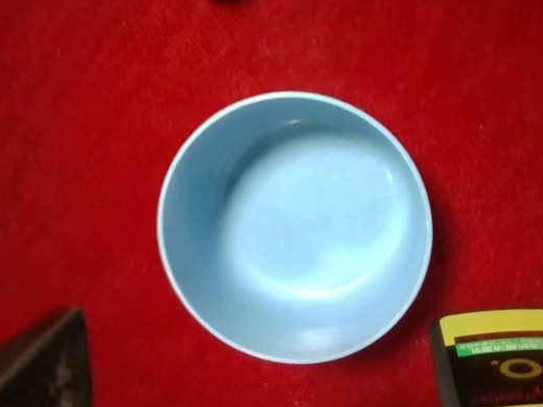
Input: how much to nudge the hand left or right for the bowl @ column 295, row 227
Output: 0.5 cm left
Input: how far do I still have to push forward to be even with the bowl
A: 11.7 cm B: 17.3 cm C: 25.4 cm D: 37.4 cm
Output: B: 17.3 cm
